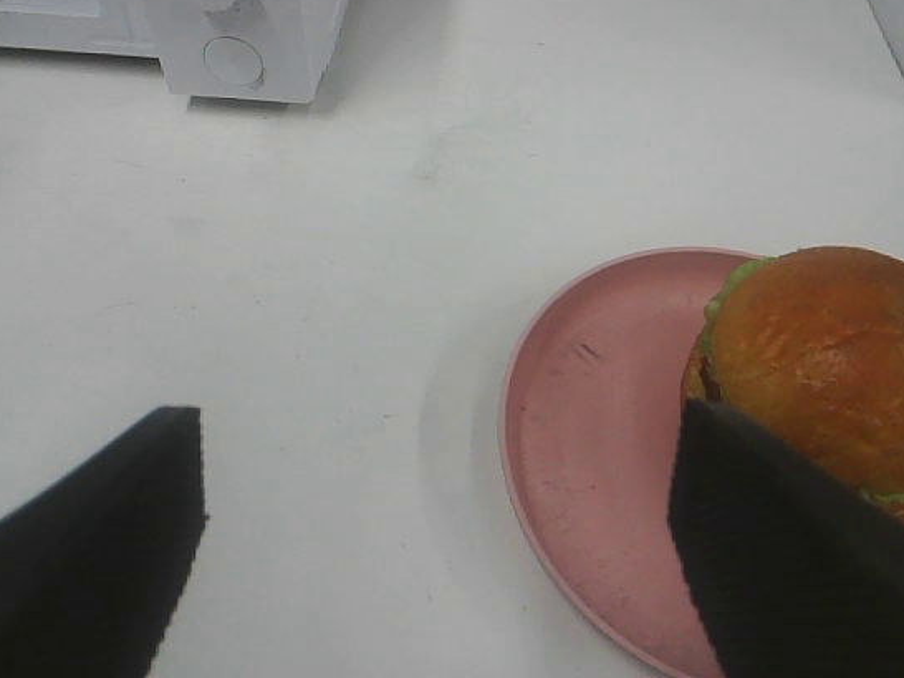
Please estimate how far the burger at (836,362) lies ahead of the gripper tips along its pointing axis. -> About 6.0 inches.
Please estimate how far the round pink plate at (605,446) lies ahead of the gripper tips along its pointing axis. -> About 8.7 inches.
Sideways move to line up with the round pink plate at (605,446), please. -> 3.2 inches right.
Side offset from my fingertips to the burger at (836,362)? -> 5.6 inches right.
